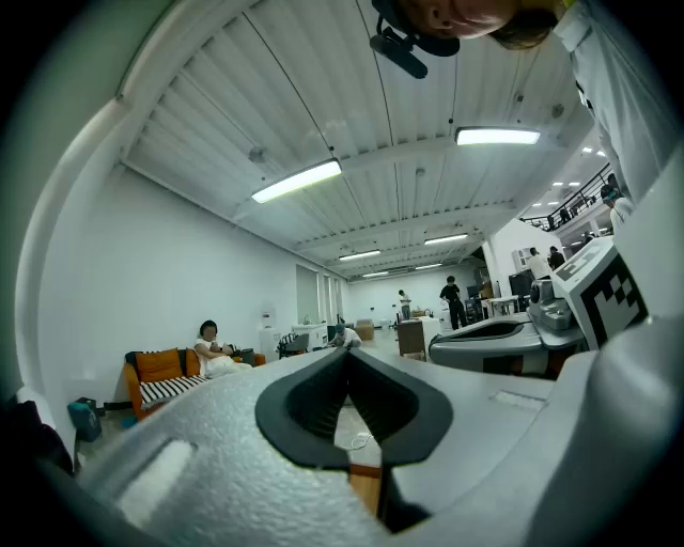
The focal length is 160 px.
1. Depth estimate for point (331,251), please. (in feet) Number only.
15.8
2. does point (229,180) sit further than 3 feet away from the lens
Yes
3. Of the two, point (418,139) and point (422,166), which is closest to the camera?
point (418,139)
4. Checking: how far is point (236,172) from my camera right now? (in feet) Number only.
5.6
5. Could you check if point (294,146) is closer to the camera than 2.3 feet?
No
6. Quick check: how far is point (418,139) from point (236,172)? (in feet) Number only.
7.6
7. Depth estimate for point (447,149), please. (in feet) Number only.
4.7
